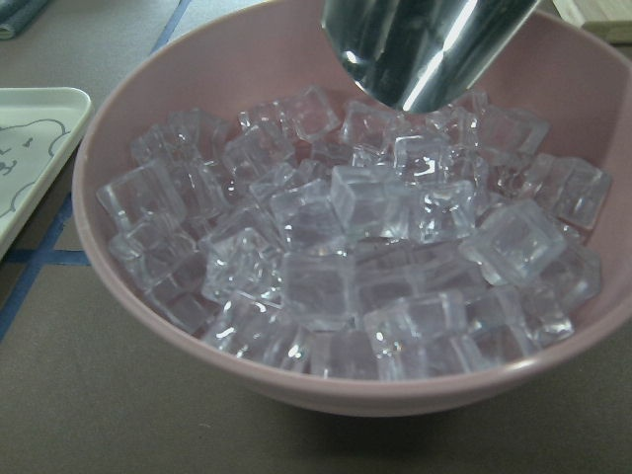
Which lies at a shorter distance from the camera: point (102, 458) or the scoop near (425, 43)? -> scoop near (425, 43)
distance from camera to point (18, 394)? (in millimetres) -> 206
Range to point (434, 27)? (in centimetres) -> 14.6
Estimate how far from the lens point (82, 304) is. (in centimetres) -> 23.4
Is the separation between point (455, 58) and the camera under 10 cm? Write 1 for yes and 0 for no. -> 0
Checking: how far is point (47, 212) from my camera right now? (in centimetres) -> 27.8
